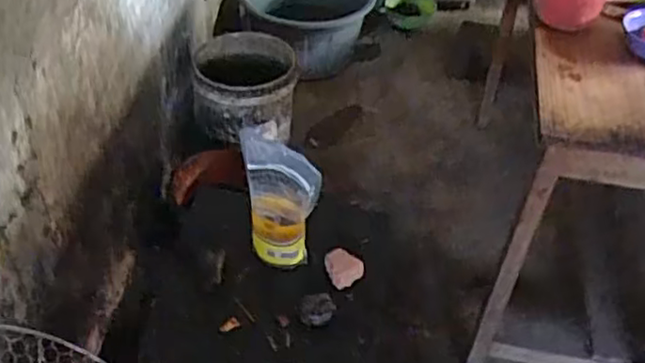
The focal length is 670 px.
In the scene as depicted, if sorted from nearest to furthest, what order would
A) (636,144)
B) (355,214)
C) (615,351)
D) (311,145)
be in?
(636,144), (615,351), (355,214), (311,145)

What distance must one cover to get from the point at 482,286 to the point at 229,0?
126.8 cm

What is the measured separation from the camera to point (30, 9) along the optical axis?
1123 mm

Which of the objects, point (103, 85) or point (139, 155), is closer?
point (103, 85)

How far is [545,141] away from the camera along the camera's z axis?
1.15 m

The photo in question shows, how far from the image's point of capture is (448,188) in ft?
7.23

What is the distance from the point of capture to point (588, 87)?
1209mm

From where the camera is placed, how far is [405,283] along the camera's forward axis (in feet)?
5.83

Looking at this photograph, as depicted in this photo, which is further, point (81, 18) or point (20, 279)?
point (81, 18)

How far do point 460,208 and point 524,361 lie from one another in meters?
0.60

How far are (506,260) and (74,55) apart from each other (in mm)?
949

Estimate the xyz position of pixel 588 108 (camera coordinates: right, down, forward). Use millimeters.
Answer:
(447, -123, 1177)

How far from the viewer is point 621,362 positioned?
1.54m

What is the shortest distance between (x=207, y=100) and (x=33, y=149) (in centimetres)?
85.4

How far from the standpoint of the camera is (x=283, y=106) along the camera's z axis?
197.4 cm

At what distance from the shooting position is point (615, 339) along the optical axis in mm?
1549

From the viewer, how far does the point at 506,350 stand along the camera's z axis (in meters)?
1.57

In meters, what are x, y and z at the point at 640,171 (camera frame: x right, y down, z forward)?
(0.527, -0.016, 1.162)

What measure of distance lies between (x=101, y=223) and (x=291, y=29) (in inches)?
37.79

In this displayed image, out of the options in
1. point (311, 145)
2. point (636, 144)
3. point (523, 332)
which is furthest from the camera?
point (311, 145)

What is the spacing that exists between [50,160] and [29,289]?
0.24 m

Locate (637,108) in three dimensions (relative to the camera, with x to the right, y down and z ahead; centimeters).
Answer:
(52.8, -12.2, 117.9)
